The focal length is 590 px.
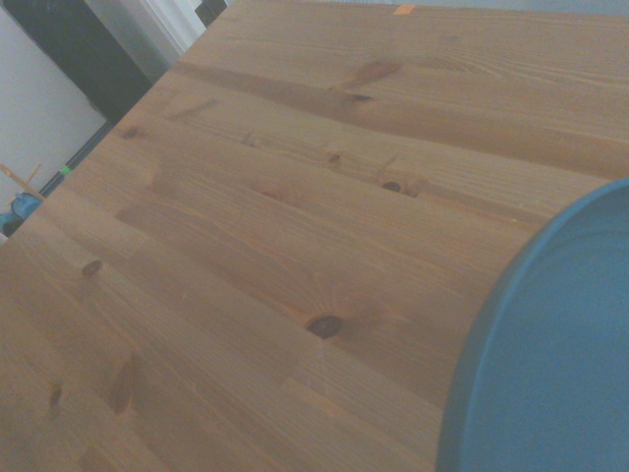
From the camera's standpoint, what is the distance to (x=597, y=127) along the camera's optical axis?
447 millimetres

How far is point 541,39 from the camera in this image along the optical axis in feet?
1.74

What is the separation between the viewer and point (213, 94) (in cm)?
73.4

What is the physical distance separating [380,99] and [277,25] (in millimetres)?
254

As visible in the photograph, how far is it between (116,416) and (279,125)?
0.33 m

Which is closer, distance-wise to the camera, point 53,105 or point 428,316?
point 428,316

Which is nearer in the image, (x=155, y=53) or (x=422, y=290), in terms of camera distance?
(x=422, y=290)

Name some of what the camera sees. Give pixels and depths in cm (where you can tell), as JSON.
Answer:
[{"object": "wooden table", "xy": [257, 226], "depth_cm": 55.3}, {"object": "plate", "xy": [550, 365]}]

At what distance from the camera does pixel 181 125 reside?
2.378ft

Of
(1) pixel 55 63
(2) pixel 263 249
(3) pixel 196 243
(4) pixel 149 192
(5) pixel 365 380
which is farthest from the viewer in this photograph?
(1) pixel 55 63

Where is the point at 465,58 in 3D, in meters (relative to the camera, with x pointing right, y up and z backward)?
(0.144, 0.173, -0.561)

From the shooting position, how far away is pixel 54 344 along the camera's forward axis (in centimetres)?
58.1

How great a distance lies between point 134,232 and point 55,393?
0.592 feet

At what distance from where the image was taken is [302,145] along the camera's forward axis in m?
0.60

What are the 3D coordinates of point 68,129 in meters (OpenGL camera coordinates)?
(-0.919, 0.431, -2.265)

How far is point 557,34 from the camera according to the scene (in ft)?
1.72

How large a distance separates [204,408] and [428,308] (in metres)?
0.18

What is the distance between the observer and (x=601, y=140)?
0.44 metres
